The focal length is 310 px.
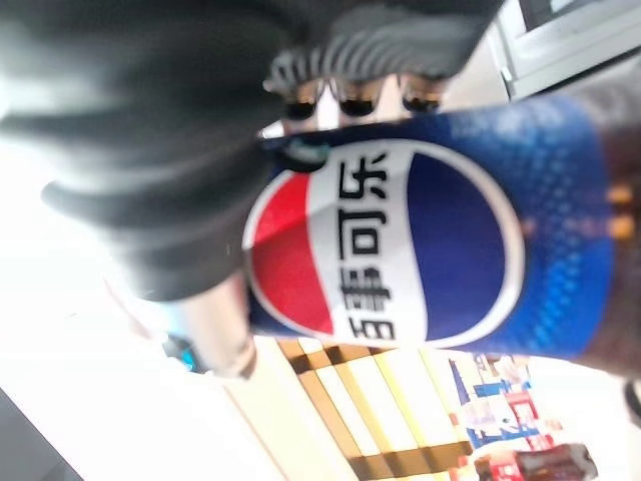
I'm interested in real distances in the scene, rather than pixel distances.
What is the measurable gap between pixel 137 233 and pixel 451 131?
3.15 inches

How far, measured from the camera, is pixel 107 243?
0.062 meters

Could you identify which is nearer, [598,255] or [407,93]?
[598,255]

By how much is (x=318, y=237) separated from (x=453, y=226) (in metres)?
0.032

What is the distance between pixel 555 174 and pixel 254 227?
0.073m

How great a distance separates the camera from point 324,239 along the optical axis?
8.2 centimetres

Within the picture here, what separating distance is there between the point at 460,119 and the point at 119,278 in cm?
9.2

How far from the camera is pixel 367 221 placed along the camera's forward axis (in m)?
0.080

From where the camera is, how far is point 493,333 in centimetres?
8.0

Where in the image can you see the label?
(420, 250)

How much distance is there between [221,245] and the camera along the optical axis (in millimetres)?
69

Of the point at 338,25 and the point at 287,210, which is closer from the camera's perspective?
the point at 338,25

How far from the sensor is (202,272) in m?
0.070

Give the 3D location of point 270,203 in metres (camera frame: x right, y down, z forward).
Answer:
(-0.009, -0.014, 0.086)

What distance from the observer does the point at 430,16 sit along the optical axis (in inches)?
2.48

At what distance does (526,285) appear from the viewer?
0.075m

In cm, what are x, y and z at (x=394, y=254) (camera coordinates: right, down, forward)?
(2.2, 0.0, 7.9)
